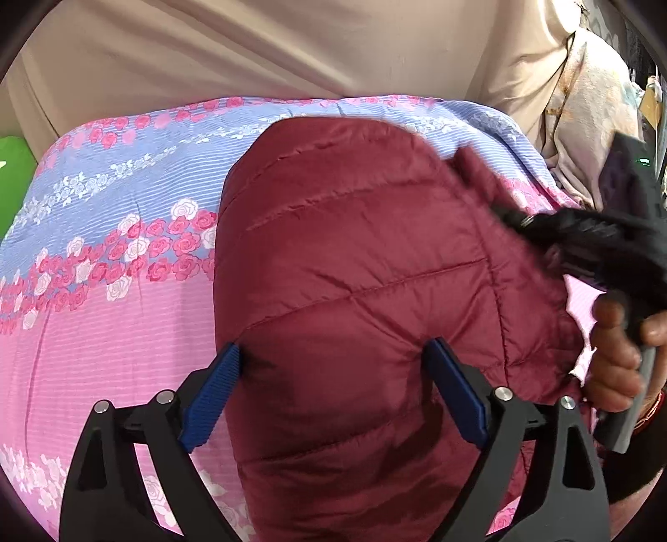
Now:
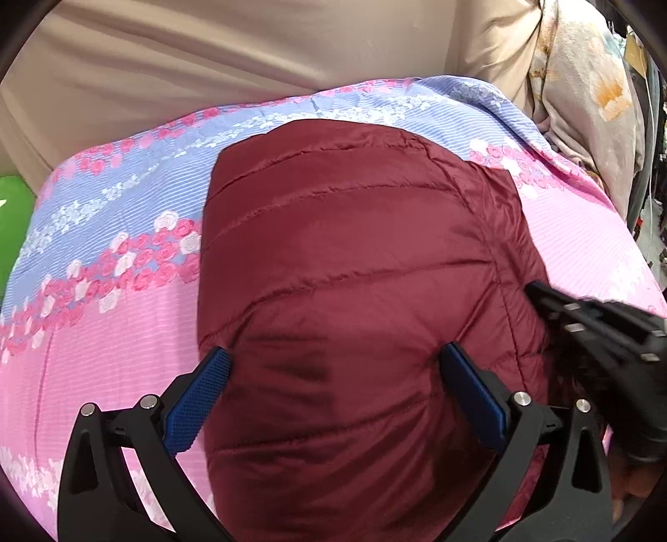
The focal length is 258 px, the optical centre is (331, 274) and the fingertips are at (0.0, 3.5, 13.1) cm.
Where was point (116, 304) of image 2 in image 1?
[128, 293]
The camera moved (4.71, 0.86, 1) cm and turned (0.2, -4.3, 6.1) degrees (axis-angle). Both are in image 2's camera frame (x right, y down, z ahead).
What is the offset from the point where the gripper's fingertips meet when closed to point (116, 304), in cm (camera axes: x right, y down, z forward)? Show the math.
In image 1: (128, 293)
Lens distortion: too large to triangulate
Depth ≈ 21.3 cm
Right of the camera ≈ -24.2 cm
Down from the camera ≈ 3.4 cm
Offset = (right, down, depth) − fingertips = (-24.2, 3.4, 21.3) − (0.0, 3.5, 13.1) = (-24.2, -0.1, 8.2) cm
Between the fingers? no
